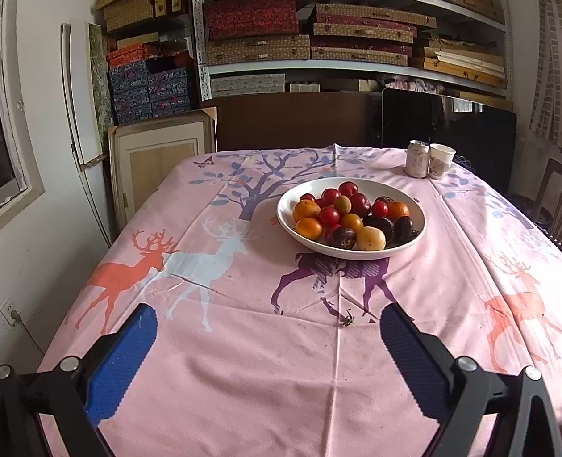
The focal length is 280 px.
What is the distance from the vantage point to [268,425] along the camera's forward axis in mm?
192

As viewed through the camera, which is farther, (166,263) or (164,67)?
(164,67)

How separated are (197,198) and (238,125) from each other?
3.018 ft

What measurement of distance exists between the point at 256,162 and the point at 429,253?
1.735ft

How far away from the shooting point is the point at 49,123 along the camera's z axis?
0.896 metres

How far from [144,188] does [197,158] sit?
75.8cm

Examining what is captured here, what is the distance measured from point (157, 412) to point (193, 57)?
1.582 m

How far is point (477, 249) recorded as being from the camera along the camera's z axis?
0.390 m

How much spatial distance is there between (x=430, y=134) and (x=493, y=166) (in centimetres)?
51.7

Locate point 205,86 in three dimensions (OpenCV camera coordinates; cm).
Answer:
(-39.7, -75.6, 128.8)

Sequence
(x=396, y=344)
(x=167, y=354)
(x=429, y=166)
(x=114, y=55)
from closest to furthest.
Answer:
1. (x=396, y=344)
2. (x=167, y=354)
3. (x=429, y=166)
4. (x=114, y=55)

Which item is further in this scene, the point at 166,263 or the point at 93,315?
the point at 166,263

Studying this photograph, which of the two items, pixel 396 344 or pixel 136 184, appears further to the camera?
pixel 136 184

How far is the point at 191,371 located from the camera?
0.239 m

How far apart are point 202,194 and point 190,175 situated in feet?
0.459

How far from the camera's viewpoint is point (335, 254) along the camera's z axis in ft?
1.218

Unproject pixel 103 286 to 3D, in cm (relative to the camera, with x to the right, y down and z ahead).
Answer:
(-25.3, 8.3, 32.9)

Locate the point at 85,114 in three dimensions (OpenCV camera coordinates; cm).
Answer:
(-106.3, -63.3, 112.6)

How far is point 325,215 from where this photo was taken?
40.9 cm

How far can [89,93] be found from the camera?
1.115m

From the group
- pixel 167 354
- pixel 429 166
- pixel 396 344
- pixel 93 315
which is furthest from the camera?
pixel 429 166

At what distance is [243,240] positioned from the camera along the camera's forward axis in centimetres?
44.3

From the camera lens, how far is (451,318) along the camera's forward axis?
28.2cm
